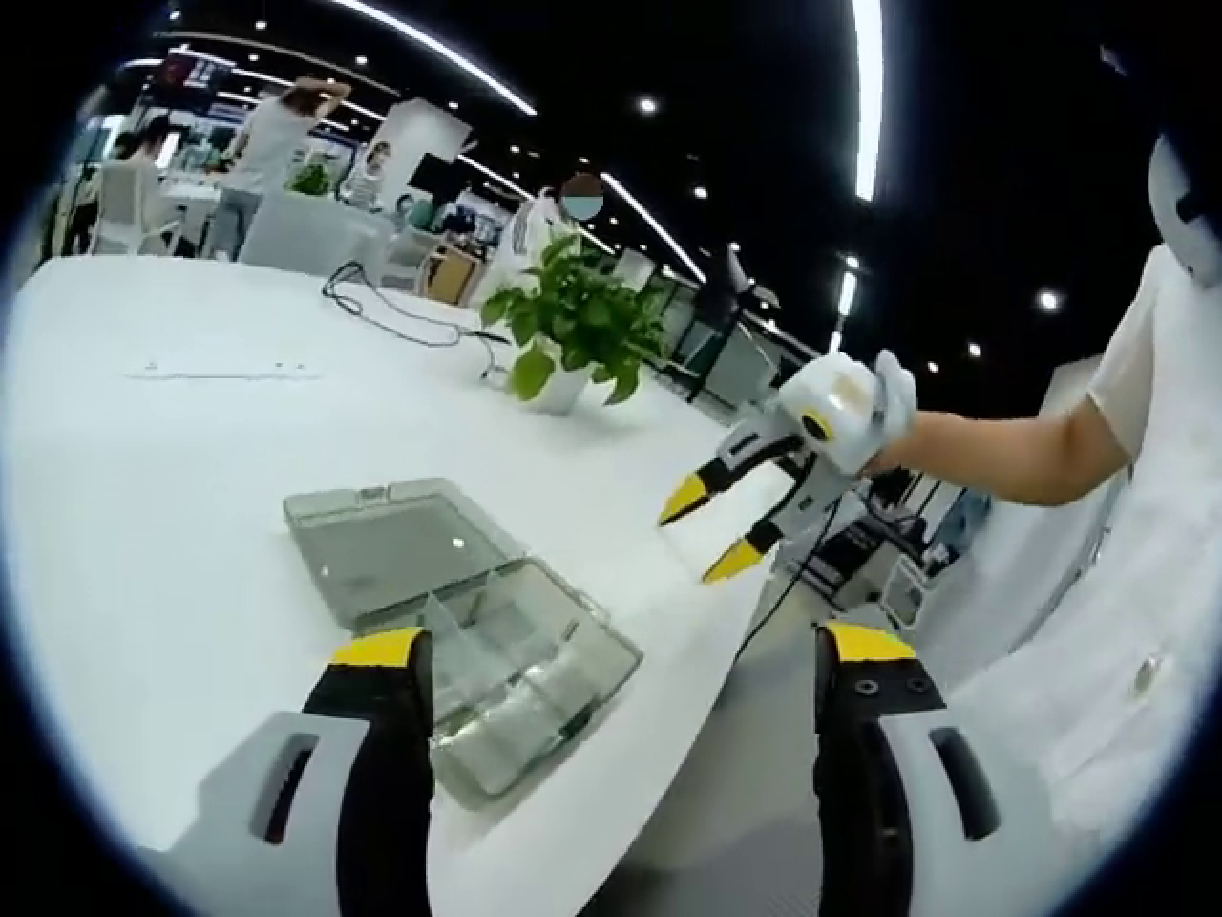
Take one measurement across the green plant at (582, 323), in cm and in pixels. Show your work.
Physical size ≈ 26.7 cm
Opposite edges: (514, 392), (621, 285)
Size in pixels = √((621 - 514)² + (392 - 285)²) = 151 px
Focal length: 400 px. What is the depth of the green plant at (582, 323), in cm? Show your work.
Distance from the camera = focal length × physical size / size in pixels = 400 × 26.7 / 151 = 70.7 cm
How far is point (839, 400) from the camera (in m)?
0.21
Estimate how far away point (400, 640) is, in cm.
9.0
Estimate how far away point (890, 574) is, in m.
2.17
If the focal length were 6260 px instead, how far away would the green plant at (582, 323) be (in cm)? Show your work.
Distance from the camera = focal length × physical size / size in pixels = 6260 × 26.7 / 151 = 1106.9 cm
